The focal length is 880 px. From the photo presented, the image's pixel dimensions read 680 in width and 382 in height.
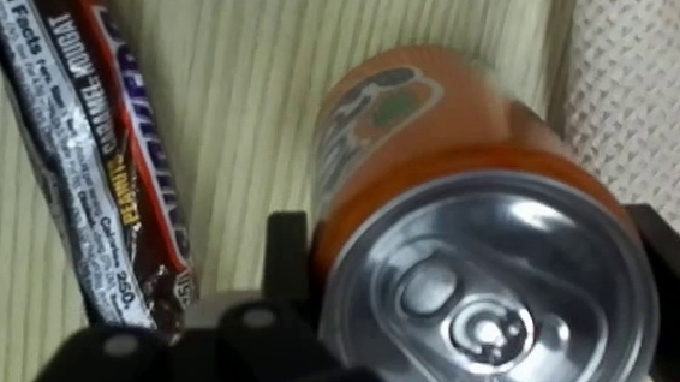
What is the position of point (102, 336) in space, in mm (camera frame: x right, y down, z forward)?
(-32, 19, 115)

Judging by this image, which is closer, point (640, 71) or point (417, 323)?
point (417, 323)

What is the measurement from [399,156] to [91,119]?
4.05 inches

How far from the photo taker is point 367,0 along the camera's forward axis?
0.235m

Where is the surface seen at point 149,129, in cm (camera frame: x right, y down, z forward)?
(-5.1, -1.7, 23.1)

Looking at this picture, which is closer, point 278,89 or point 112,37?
point 112,37

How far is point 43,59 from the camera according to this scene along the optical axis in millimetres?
212

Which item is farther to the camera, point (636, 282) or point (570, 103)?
point (570, 103)

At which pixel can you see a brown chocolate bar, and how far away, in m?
[70, 115], 0.220 m

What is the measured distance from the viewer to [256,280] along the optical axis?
0.261 m

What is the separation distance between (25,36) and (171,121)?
50 millimetres

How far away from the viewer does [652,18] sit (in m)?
0.217

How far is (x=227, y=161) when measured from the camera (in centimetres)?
24.9

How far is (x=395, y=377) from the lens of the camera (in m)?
0.148

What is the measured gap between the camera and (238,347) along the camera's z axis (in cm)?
11.3

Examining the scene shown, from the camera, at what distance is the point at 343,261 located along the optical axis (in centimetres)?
14.3

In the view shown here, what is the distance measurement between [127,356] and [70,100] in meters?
0.123
